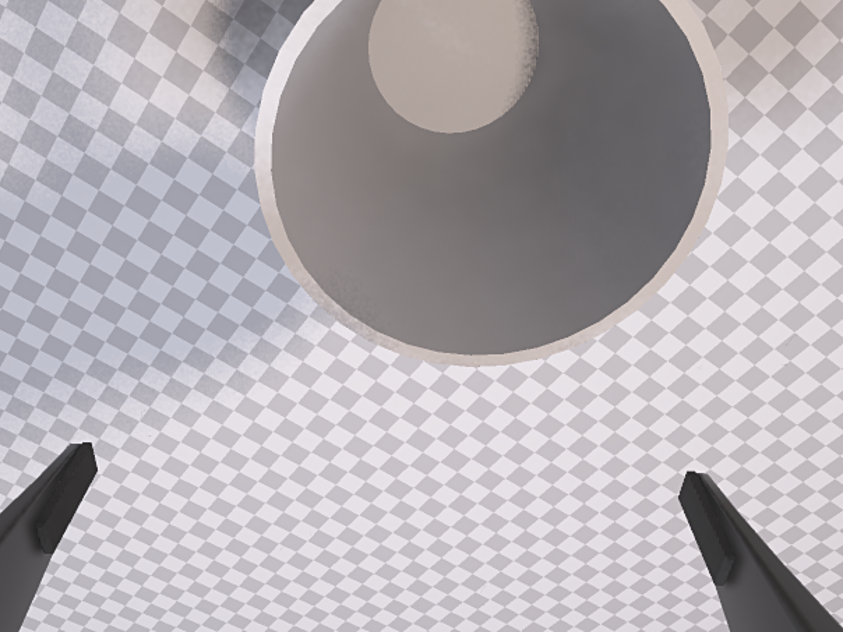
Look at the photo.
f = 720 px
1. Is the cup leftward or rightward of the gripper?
Right
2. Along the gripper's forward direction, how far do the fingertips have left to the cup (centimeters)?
Around 11.7 cm
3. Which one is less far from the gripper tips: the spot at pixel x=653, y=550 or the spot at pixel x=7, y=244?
The spot at pixel x=7, y=244
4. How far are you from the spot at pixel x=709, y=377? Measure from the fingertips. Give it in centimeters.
Around 20.8 cm
